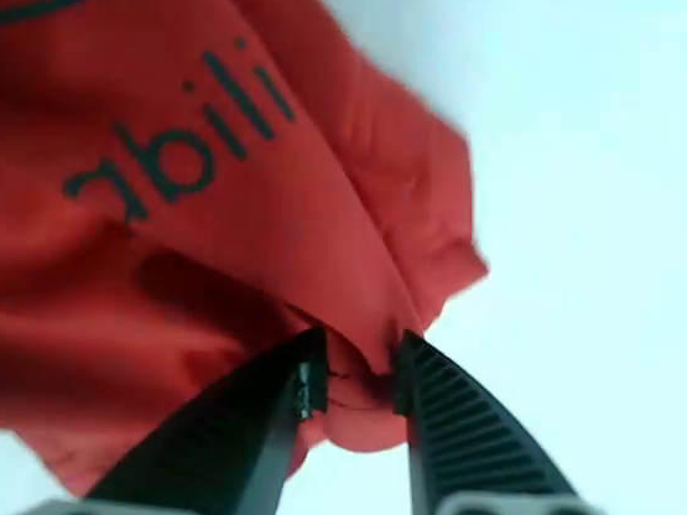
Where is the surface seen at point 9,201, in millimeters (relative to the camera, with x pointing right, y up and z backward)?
(-73, 12, -122)

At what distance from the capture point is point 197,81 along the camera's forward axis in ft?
0.364

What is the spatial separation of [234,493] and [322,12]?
0.091 m

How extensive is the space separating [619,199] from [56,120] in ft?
0.432

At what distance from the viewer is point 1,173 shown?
0.119 m

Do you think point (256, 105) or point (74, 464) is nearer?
point (256, 105)

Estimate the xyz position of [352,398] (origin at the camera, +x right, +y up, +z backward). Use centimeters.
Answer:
(0.2, -3.7, -14.9)

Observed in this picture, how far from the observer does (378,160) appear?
0.413 feet

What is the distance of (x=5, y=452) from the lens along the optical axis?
181mm

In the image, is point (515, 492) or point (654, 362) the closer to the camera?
point (515, 492)

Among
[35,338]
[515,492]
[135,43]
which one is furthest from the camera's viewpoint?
[35,338]

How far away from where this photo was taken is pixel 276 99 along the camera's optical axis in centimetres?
11.4

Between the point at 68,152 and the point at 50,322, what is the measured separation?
45 millimetres

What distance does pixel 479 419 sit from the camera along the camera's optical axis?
0.101 metres

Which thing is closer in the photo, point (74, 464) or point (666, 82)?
point (666, 82)

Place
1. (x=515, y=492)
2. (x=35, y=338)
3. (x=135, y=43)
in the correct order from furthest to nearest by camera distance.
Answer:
1. (x=35, y=338)
2. (x=135, y=43)
3. (x=515, y=492)

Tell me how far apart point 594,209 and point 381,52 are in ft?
0.219

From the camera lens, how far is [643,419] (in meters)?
0.174

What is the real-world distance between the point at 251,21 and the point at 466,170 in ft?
0.192

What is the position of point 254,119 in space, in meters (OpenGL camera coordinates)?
(-0.018, 0.028, -0.115)

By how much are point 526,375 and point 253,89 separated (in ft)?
0.371

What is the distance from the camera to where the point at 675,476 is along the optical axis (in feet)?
0.605

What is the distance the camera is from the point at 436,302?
0.146 m
